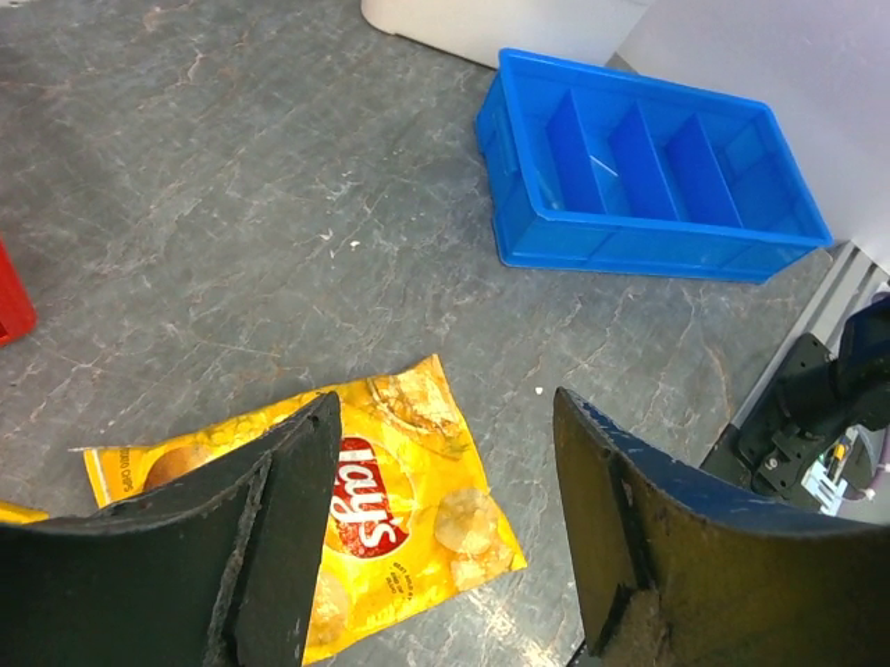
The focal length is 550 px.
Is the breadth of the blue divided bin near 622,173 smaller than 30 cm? Yep
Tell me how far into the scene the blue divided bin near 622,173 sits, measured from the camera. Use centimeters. Along the camera's viewing axis, the blue divided bin near 622,173 is 60.9 cm out.
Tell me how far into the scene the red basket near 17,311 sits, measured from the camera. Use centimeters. Along the camera's viewing axis, the red basket near 17,311 is 33.0 cm out.
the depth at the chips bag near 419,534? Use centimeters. The chips bag near 419,534 appears at a camera distance of 37.2 cm.
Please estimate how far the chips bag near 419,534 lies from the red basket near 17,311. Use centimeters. The distance of the chips bag near 419,534 from the red basket near 17,311 is about 28.9 cm.
